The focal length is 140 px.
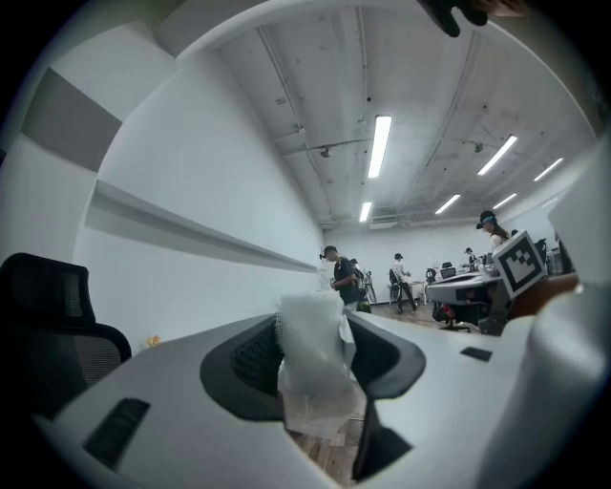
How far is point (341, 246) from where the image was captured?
16.503ft

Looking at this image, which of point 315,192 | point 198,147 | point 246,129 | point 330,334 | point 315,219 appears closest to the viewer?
point 330,334

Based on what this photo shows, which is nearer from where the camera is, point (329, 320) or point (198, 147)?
point (329, 320)

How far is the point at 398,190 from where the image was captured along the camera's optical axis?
10.522 feet

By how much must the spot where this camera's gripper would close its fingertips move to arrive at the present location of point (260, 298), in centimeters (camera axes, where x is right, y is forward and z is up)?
(-51.0, 133.3, -52.6)

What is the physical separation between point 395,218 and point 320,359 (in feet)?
17.319

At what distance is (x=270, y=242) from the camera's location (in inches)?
59.03

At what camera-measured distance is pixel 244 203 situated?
3.705 ft

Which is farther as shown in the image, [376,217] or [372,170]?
[376,217]

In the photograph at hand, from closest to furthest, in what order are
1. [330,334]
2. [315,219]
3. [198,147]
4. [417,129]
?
[330,334], [198,147], [417,129], [315,219]

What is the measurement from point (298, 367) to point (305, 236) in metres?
2.786

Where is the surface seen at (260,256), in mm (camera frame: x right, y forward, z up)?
(-521, 1547, -135)

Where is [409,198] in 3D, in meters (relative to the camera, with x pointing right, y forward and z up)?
(2.908, 3.515, 1.321)

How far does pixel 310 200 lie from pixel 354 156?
1.477 meters

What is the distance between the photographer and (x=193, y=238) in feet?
2.606

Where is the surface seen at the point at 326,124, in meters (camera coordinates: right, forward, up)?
(0.255, 1.621, 1.632)

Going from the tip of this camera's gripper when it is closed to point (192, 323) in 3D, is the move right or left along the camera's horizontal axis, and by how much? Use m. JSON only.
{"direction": "left", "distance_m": 0.715}

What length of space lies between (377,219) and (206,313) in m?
4.955

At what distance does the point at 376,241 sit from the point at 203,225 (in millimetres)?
5110

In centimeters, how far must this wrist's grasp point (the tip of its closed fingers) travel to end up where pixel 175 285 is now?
93.8

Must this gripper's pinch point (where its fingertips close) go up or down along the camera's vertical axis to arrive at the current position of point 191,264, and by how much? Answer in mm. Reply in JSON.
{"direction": "down", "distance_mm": 71}

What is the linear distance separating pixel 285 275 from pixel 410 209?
4.444 meters

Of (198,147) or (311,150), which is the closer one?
(198,147)

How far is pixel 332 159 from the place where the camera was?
90.84 inches

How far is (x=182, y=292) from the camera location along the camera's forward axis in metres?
0.672

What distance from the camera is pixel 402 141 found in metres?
1.832

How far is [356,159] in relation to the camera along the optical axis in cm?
227.7
